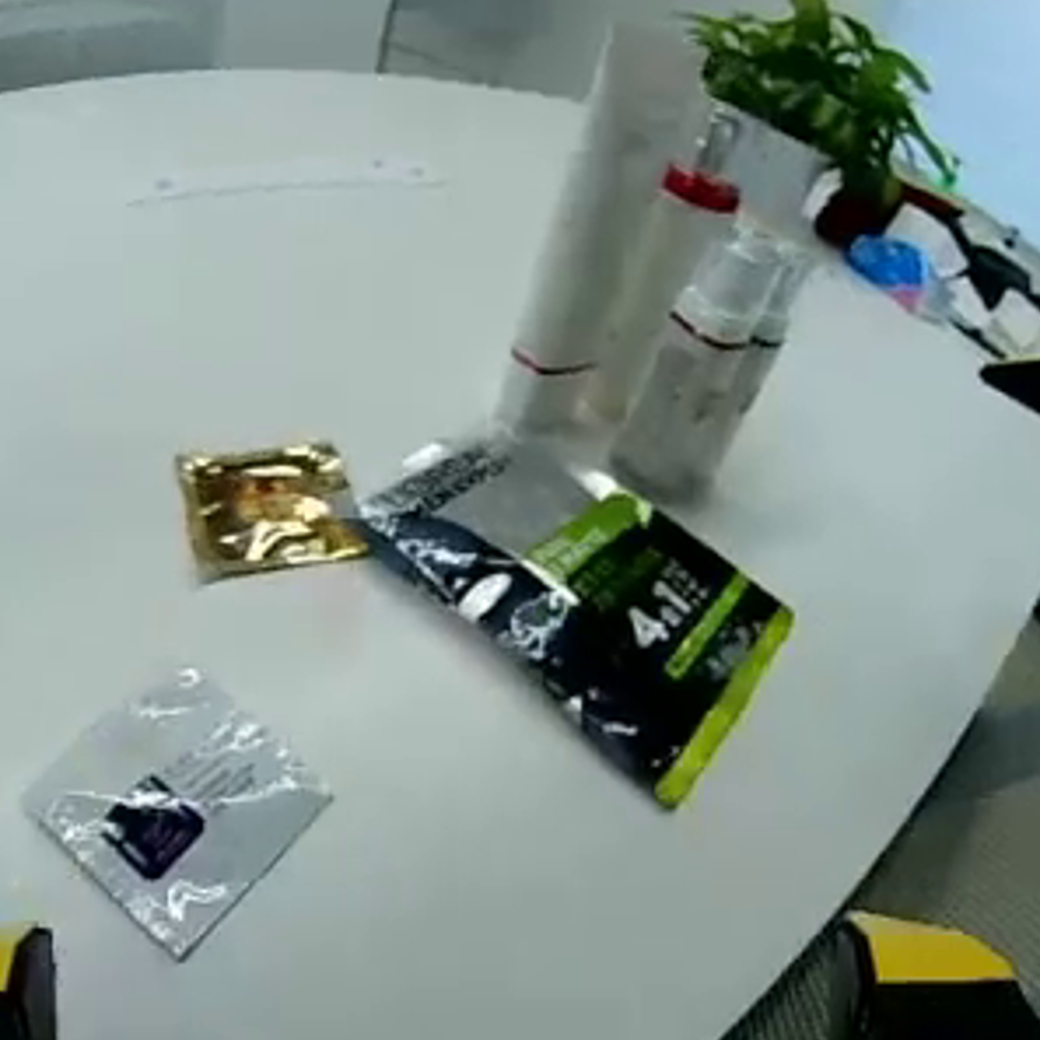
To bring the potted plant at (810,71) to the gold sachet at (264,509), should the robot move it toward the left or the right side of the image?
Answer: Left
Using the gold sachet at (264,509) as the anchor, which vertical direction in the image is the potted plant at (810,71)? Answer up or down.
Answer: Up
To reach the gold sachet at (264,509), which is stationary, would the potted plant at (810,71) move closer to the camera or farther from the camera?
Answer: Closer
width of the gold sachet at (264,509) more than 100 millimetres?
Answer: No
